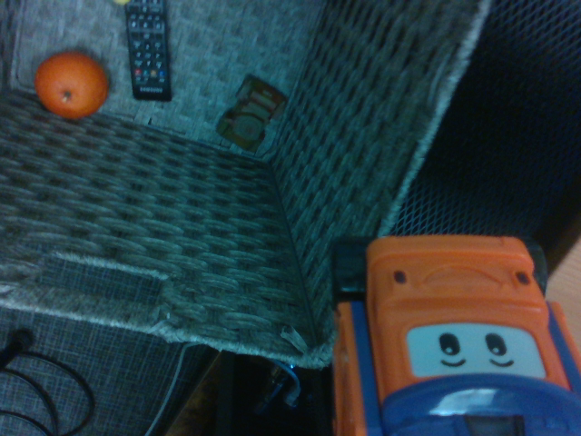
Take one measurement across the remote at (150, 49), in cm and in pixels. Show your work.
Actual size ≈ 4.3 cm
Opposite edges: (129, 51), (167, 49)
Size in the image = √((167 − 129)² + (51 − 49)²) = 38 px
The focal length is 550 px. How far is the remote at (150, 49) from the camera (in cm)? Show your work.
Depth = focal length × actual size / size in the image = 550 × 4.3 / 38 = 62.2 cm
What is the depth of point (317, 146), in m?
0.561
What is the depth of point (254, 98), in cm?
67.8
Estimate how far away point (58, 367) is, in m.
1.007
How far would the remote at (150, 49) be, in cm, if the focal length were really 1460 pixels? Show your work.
Depth = focal length × actual size / size in the image = 1460 × 4.3 / 38 = 165.2 cm
